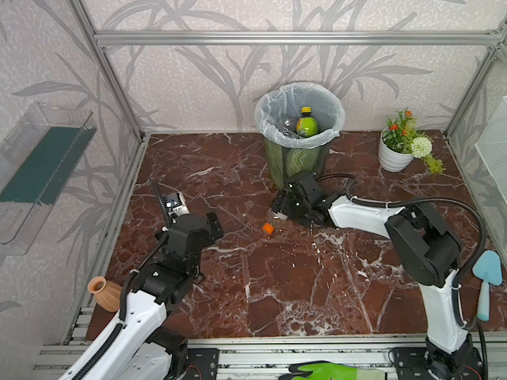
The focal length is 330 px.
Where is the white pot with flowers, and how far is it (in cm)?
(402, 140), 102.9 cm
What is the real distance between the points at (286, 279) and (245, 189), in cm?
32.1
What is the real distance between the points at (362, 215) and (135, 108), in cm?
92.2
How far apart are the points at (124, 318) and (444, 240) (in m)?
0.53
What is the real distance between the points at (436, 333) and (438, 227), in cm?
24.0
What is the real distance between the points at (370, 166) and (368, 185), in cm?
8.4
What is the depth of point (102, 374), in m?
0.44
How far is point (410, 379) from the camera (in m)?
0.73
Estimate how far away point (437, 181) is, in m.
1.09
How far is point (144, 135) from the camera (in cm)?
125.6
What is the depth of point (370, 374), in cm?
73.0
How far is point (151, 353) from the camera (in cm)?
62.0
